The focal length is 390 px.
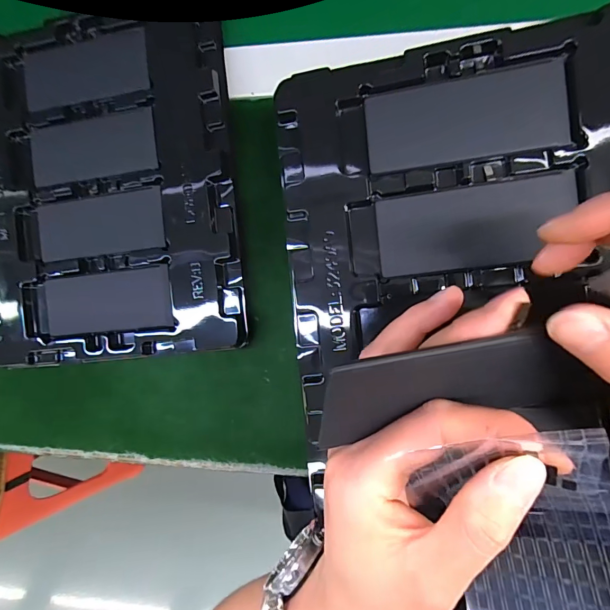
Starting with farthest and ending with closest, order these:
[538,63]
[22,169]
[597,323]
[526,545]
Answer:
[22,169] > [538,63] > [526,545] > [597,323]

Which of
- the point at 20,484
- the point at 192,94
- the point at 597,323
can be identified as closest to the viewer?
the point at 597,323

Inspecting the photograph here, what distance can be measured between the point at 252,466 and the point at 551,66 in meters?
0.331

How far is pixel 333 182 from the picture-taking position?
0.779 ft

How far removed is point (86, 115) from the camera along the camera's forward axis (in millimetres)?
311

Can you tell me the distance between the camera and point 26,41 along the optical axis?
12.41 inches

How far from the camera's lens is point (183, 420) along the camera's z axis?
320 mm

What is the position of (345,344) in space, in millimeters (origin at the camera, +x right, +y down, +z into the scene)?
(25, 24, 233)

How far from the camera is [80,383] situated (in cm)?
33.8

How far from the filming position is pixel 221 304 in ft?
0.961

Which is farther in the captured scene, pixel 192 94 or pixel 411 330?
pixel 192 94

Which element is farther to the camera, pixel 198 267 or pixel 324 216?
pixel 198 267

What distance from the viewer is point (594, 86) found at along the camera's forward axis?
20.6 centimetres

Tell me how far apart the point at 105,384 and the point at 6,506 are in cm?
60.8

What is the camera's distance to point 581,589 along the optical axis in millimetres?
150

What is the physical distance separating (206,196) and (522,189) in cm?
21.1

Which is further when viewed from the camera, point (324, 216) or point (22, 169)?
point (22, 169)

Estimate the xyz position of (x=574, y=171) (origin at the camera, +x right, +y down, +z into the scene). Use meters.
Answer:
(0.147, -0.073, 0.212)

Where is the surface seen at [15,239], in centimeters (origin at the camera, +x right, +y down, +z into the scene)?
(-24.0, -5.4, 32.2)

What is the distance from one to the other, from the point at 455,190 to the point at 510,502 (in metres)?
0.168

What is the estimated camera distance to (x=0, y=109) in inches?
12.75

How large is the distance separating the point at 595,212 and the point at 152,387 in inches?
12.34

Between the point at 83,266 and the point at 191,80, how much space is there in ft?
0.549
